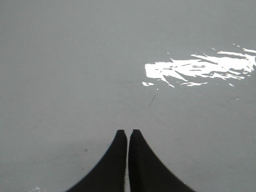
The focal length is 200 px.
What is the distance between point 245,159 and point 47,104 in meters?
0.207

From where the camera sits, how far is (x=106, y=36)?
0.257m

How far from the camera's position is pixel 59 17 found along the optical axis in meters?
0.275

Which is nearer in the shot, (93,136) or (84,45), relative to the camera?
(93,136)

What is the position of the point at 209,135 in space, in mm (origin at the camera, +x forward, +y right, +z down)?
(197, 80, 47)

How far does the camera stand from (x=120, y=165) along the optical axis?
76 millimetres

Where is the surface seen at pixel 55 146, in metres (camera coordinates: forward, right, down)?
(0.202, -0.074, 0.060)

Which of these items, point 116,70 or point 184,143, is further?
point 116,70

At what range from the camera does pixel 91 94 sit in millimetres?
224

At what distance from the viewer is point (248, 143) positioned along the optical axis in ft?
0.626

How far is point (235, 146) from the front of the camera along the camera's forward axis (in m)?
0.190

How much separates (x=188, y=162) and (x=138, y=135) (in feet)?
0.338

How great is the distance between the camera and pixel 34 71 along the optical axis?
0.789ft

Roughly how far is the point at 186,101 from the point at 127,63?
8.2 cm

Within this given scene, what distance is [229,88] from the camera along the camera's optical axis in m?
0.217

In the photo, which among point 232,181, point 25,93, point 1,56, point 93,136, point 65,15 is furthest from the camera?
point 65,15

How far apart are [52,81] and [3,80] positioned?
60mm
